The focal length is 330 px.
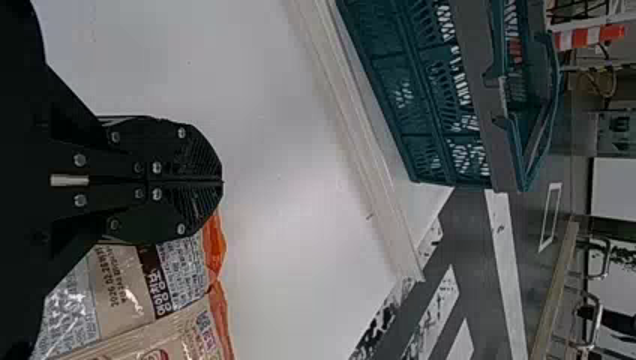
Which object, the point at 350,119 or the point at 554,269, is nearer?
the point at 350,119

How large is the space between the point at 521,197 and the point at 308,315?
4.273 m

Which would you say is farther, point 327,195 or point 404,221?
point 404,221

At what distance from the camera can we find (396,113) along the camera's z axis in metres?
0.438

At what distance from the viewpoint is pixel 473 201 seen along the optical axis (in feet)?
9.120

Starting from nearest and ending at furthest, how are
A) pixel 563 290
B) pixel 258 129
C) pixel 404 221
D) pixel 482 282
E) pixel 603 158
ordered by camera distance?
1. pixel 258 129
2. pixel 404 221
3. pixel 482 282
4. pixel 563 290
5. pixel 603 158

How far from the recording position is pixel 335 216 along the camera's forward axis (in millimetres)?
396

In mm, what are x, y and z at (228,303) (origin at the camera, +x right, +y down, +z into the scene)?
(-87, 116, 301)

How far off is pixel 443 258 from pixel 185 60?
98.34 inches

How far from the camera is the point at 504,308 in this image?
12.608 ft

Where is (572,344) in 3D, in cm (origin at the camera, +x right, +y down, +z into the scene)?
(426.9, 284.4, 553.8)

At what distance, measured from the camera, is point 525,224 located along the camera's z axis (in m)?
4.195

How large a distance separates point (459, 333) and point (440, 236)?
110.7 cm

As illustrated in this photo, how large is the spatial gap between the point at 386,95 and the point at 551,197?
6054 millimetres

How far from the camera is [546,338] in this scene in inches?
208.79

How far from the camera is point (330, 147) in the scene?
381 millimetres

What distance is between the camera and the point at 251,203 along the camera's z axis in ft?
1.018

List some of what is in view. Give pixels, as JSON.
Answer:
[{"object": "bag", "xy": [123, 288]}]
